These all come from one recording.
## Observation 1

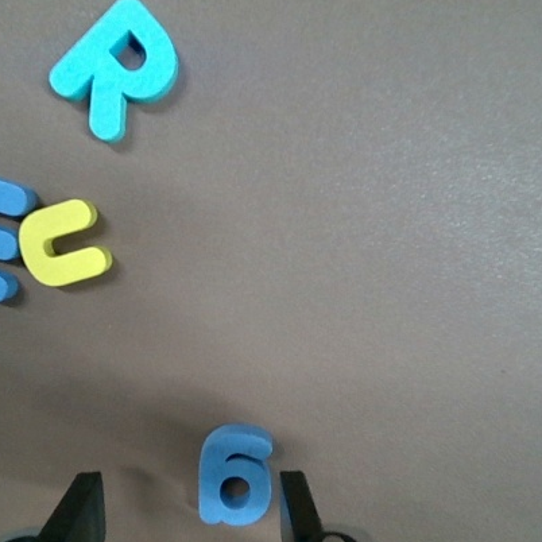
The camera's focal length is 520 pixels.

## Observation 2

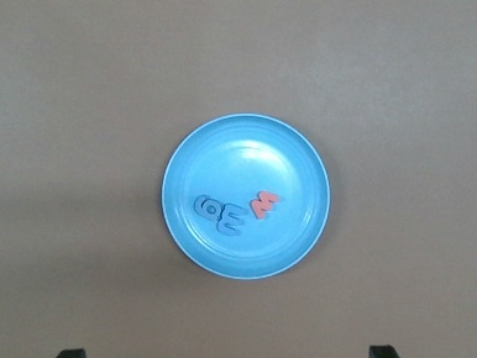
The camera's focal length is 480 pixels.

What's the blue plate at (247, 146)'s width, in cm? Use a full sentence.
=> Edge to edge, the blue plate at (247, 146) spans 20.0 cm.
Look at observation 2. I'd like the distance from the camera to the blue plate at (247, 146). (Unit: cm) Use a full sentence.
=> The camera is separated from the blue plate at (247, 146) by 57.2 cm.
